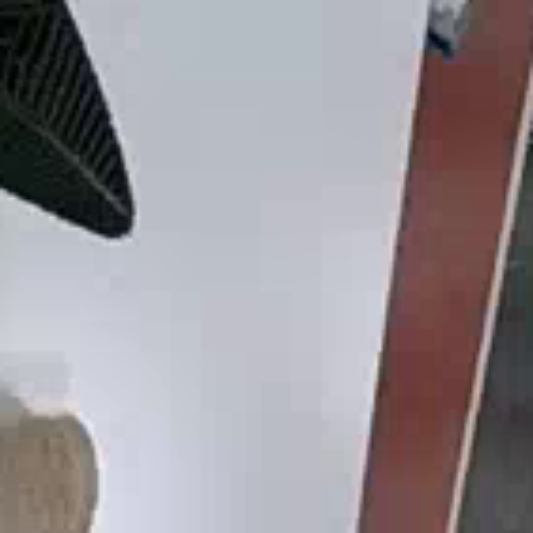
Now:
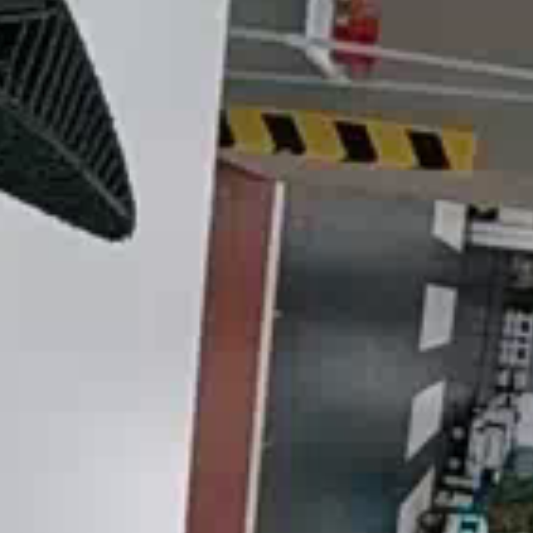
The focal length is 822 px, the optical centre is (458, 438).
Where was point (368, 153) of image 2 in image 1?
out of view
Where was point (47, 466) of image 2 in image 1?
[237, 190]
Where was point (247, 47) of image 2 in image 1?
out of view
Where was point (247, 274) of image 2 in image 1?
[508, 80]
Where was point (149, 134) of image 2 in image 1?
out of view
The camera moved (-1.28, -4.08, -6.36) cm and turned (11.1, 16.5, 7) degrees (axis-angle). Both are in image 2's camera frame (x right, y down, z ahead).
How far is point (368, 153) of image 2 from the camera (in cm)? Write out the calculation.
In image 1: out of view, so can't triangulate
Depth by eye ≈ 208.4 cm
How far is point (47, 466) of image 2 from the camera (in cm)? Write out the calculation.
In image 1: (237, 190)
Lens distortion: small
With the camera's turn undone = (237, 190) rotated by (-11.1, -16.5, -7) degrees = (-55, 382)
Parallax in x = -55 - 47 = -102 px
Pixels from centre = -55 - 458 = -513 px
Depth = (focal length · move right - pixels from centre · move ahead) / parallax = (822 · (-1.28) - (-513) · (-6.36)) / (-102) = (-1052.16 - 3262.68) / (-102) = -4314.84 / (-102) = 42.3 cm
